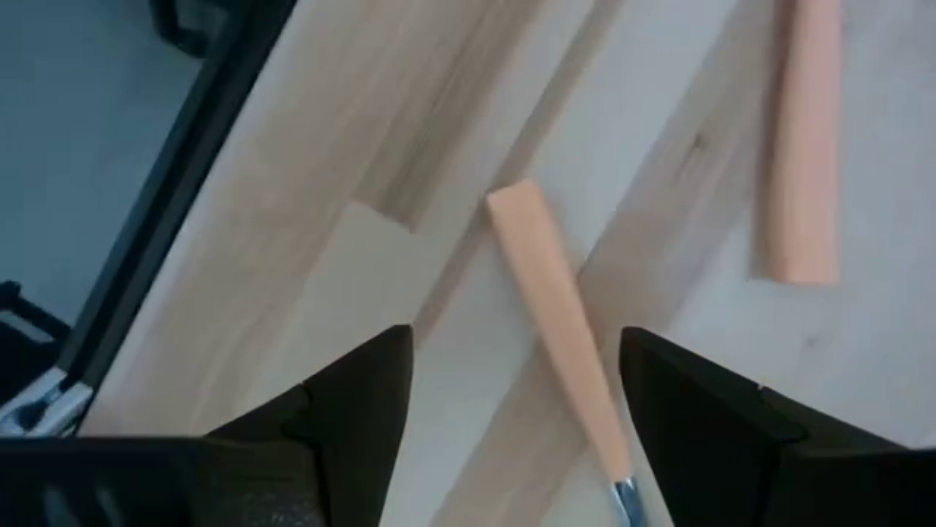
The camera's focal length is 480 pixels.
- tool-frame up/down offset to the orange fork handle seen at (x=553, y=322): down by 2 centimeters
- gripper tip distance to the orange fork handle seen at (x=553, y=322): 6 centimeters
